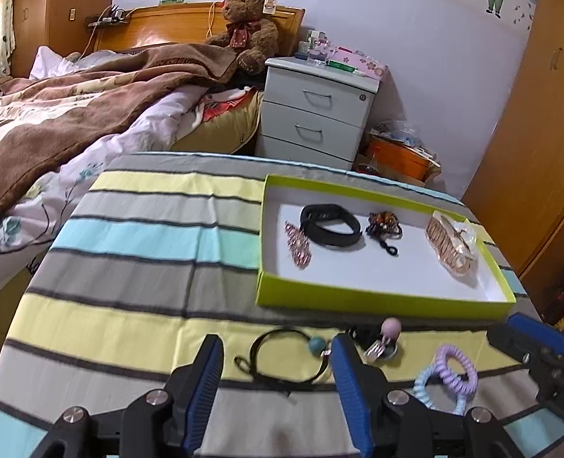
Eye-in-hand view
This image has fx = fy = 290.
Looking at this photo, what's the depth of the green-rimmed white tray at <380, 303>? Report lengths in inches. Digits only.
8.5
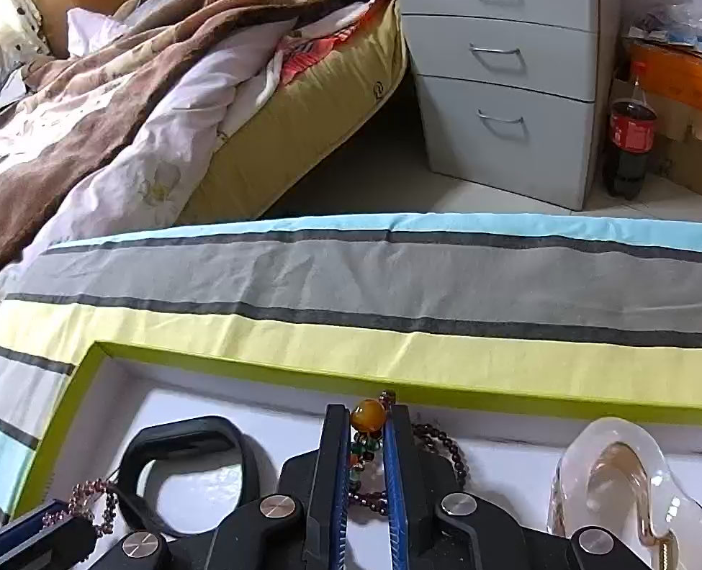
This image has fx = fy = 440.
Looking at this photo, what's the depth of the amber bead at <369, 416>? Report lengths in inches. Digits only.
4.7
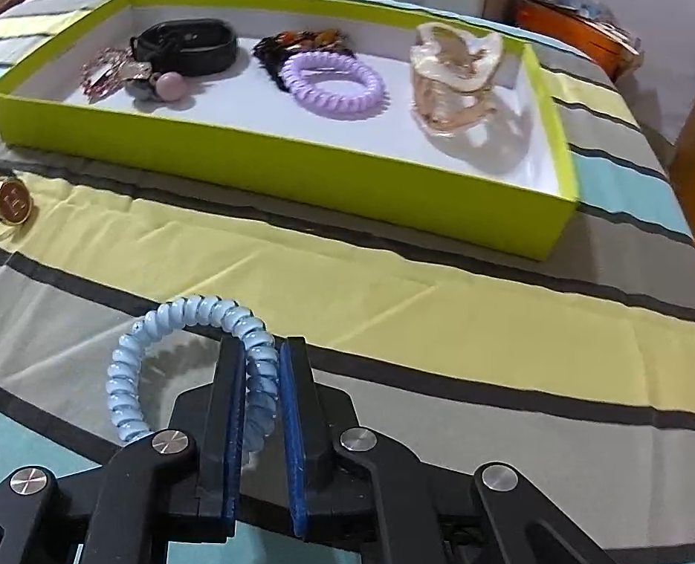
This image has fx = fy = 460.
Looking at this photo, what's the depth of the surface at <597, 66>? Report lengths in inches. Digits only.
12.4
